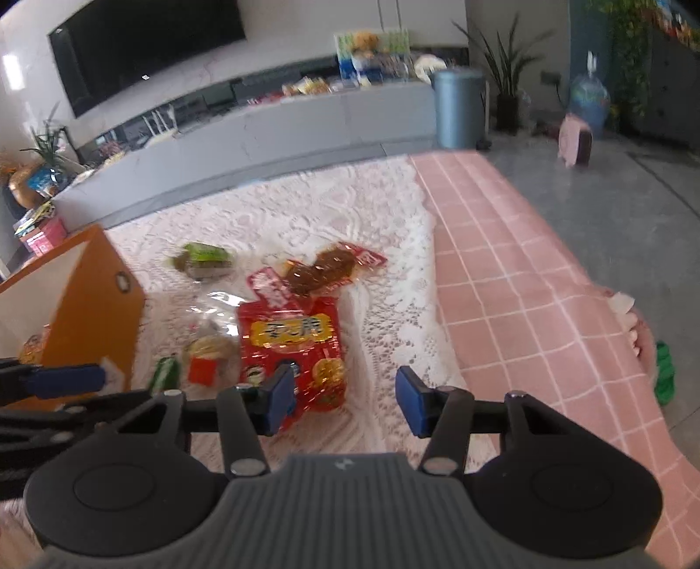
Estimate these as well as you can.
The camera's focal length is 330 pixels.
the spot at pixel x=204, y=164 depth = 157 centimetres
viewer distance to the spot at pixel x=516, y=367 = 24 centimetres
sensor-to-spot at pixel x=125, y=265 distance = 33 centimetres
